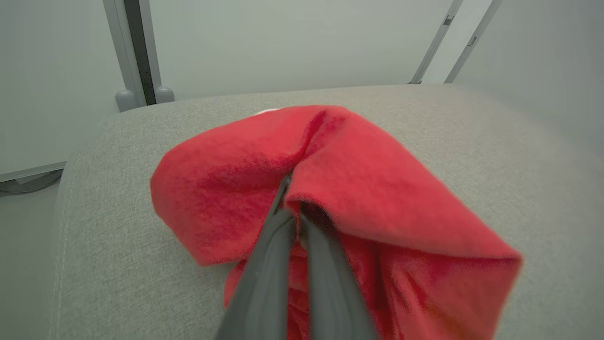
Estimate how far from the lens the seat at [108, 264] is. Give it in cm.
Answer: around 15.4 centimeters
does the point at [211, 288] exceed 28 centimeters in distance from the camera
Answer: nope
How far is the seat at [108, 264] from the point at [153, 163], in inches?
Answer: around 3.8 inches
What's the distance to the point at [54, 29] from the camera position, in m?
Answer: around 0.376 meters
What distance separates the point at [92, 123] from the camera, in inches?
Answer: around 20.1 inches
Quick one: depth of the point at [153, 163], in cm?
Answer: around 21.9 centimeters
